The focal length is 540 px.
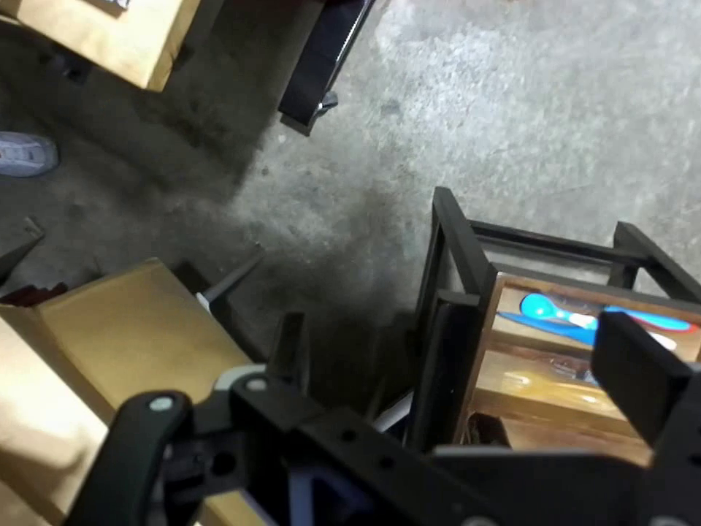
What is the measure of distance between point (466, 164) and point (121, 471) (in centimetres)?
120.1

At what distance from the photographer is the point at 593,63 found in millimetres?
1147

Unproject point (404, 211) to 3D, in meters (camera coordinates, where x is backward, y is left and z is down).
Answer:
(-1.262, -0.126, -0.121)

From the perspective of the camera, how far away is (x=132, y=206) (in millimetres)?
1331

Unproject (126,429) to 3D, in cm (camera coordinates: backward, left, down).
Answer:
(-10.0, 4.2, 3.1)

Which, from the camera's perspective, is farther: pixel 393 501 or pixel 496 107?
pixel 496 107

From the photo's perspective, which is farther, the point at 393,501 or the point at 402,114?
the point at 402,114

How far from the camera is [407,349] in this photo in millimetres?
1342

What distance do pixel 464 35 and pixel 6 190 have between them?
1168mm

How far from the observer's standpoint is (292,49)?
3.954 ft

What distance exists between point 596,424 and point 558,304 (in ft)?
0.48

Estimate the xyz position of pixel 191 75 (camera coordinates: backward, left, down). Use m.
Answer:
(-1.242, 0.367, -0.433)

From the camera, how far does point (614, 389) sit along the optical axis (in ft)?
0.48

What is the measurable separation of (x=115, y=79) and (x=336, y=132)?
1.763 ft

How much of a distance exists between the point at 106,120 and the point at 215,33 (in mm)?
340

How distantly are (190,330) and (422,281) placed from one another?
0.64 metres

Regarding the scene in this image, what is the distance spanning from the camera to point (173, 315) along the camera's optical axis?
30.62 inches

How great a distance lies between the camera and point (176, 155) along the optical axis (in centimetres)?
129.1

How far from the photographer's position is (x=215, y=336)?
2.731ft

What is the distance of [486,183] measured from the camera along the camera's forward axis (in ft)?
4.03
